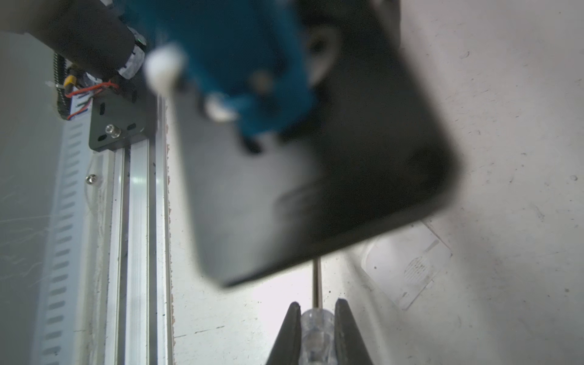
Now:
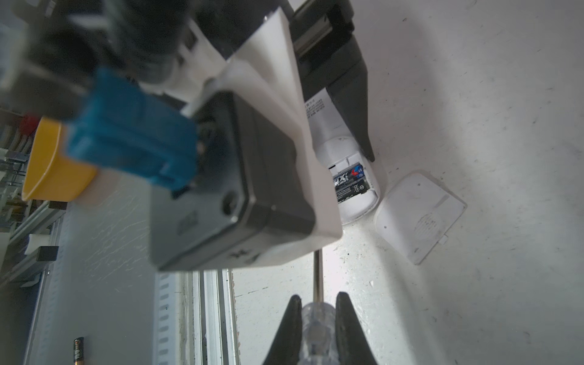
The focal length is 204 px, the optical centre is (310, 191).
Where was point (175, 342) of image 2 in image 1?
out of view
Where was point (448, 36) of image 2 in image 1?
[446, 64]
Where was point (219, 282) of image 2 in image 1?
[151, 307]
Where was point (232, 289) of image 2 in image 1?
[171, 317]
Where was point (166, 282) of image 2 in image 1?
[58, 305]
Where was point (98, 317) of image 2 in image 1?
out of view
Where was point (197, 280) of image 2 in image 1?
[116, 303]
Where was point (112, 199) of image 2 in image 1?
out of view
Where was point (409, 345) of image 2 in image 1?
out of view
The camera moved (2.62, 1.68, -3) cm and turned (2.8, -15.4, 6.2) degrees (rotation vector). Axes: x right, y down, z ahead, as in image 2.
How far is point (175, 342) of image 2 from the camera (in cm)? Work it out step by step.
In image 1: out of view, so can't triangulate
Depth by eye ≈ 22.7 cm
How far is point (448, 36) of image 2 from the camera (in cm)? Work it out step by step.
In image 1: (446, 64)
Lens distortion: small, but non-square pixels can throw off triangulation
Depth by eye ≈ 16.3 cm
